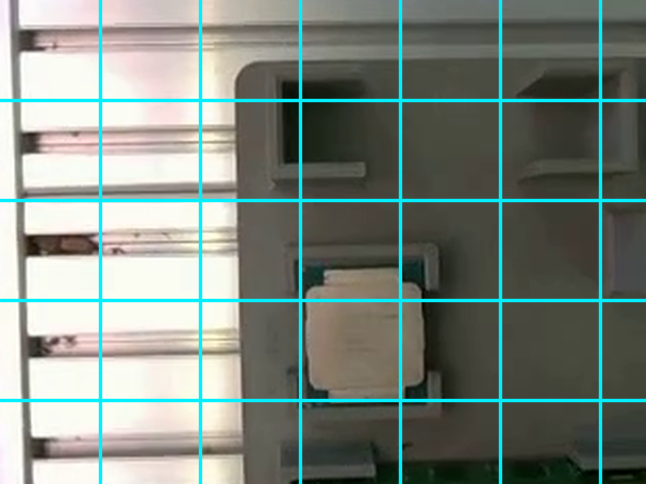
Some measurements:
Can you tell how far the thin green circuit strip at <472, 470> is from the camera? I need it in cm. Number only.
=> 31.4
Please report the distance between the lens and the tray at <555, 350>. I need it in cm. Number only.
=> 31.8
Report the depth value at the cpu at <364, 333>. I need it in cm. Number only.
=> 30.2
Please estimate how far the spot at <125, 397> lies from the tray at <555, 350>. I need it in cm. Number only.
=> 16.9
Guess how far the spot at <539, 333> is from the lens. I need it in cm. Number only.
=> 31.8
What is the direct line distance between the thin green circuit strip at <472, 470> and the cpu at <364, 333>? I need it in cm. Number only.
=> 7.0
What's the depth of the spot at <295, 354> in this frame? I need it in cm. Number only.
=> 31.5
